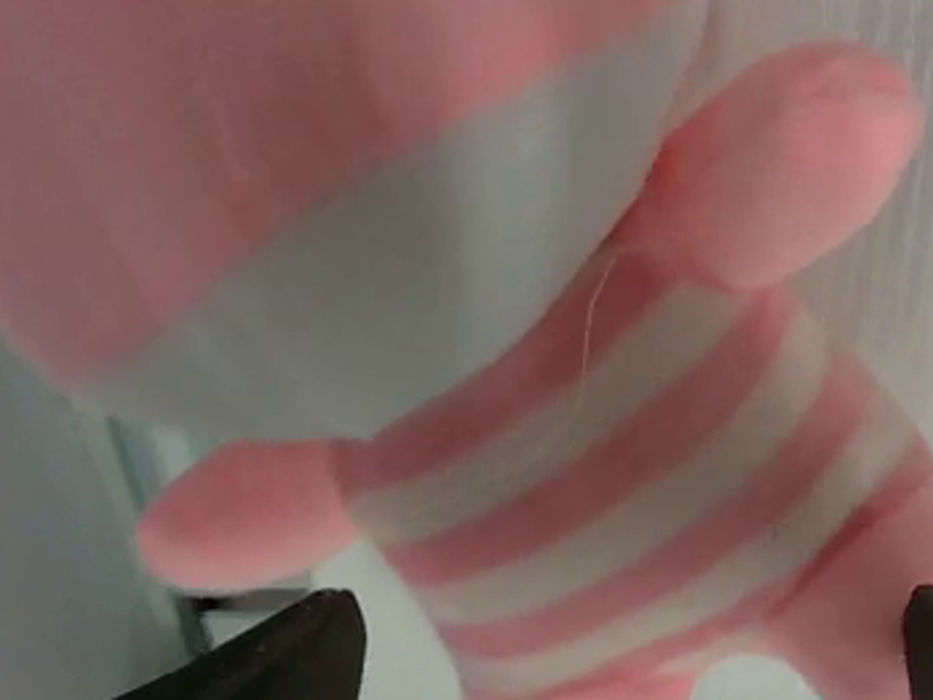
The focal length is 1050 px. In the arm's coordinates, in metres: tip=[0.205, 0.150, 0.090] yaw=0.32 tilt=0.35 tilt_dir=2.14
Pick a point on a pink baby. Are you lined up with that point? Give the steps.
Pink baby: at (292, 140)
Spot straight below the gripper: (638, 562)
Offset right in the image ≈ -0.036 m
Offset up in the image ≈ 0.068 m
Image right, in the arm's axes = (cos(yaw), sin(yaw)) = (cos(0.32), sin(0.32)) = (0.949, 0.315)
Image up, in the arm's axes = (-sin(yaw), cos(yaw)) = (-0.315, 0.949)
Move = offset right * image right + offset up * image up = -0.036 * (0.949, 0.315) + 0.068 * (-0.315, 0.949) = (-0.056, 0.053) m
New position = tip + move = (0.205, 0.150) + (-0.056, 0.053) = (0.149, 0.203) m
Length of the move = sqrt((-0.056)^2 + 0.053^2) = 0.077 m
Lined up (within 0.02 m)? 0.077 >= 0.02, so no
